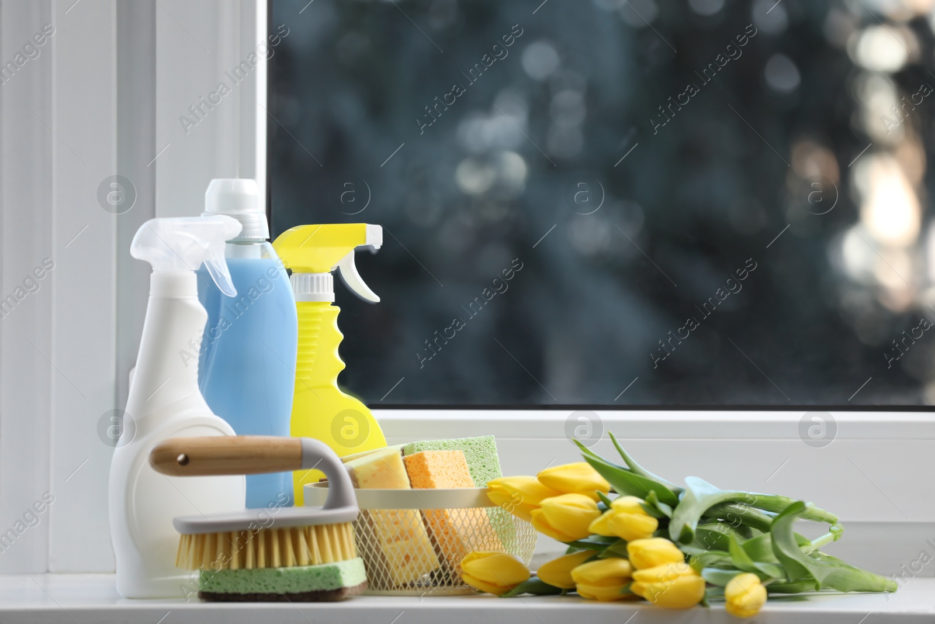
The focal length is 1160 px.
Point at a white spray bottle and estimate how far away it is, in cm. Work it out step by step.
Position in the image: (168, 407)
Edges: (149, 595), (188, 219)
Size in the image = sqrt((188 - 149)^2 + (595 - 219)^2) = 378 px
Real size: about 25.4 cm
Distance from the camera = focal length * real size / size in the image = 1160 * 25.4 / 378 = 77.9 cm
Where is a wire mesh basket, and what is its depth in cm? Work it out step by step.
Position in the image: (428, 537)
Edges: (307, 503), (535, 539)
Size in the image = sqrt((535 - 307)^2 + (539 - 503)^2) = 231 px
Real size: about 15.8 cm
Distance from the camera = focal length * real size / size in the image = 1160 * 15.8 / 231 = 79.3 cm
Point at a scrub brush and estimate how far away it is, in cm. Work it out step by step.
Position in the image: (266, 531)
Edges: (157, 445), (361, 591)
Size in the image = sqrt((361 - 157)^2 + (591 - 445)^2) = 251 px
Real size: about 15.8 cm
Distance from the camera = focal length * real size / size in the image = 1160 * 15.8 / 251 = 73.0 cm
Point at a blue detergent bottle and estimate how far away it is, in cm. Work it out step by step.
Position in the image: (249, 336)
Edges: (235, 179), (266, 504)
Size in the image = sqrt((266 - 235)^2 + (504 - 179)^2) = 326 px
Real size: about 23.4 cm
Distance from the camera = focal length * real size / size in the image = 1160 * 23.4 / 326 = 83.3 cm
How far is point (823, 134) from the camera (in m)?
1.052
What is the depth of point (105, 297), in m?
0.955
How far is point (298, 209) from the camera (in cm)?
104.9
